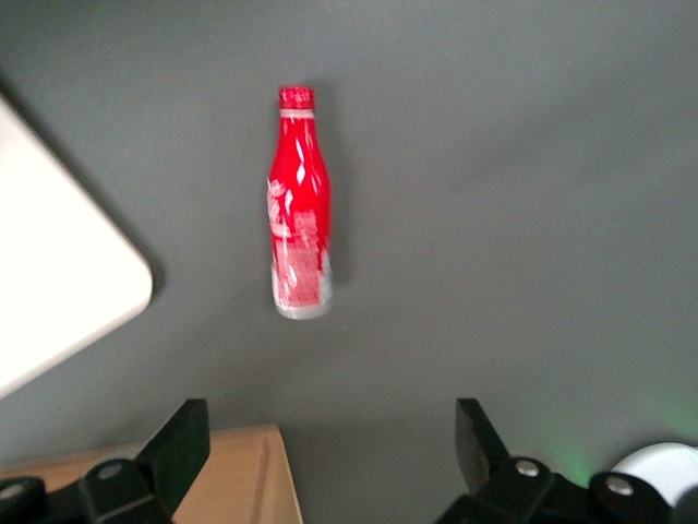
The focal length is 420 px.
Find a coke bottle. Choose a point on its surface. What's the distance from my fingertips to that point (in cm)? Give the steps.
Where the fingertips would meet: at (327, 407), depth ≈ 15.5 cm
Coke bottle: at (299, 180), depth ≈ 32.4 cm
Ahead = object depth − fingertip depth = 32.4 − 15.5 = 16.9 cm
Right of the fingertips ≈ -3.2 cm
Down from the fingertips ≈ -11.6 cm
Straight-line distance = √(ahead² + right² + down²) = √(16.9² + (-3.2)² + (-11.6)²) = 20.7 cm
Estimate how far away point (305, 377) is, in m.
0.432
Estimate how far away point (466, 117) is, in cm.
35.4
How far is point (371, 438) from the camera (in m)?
0.469
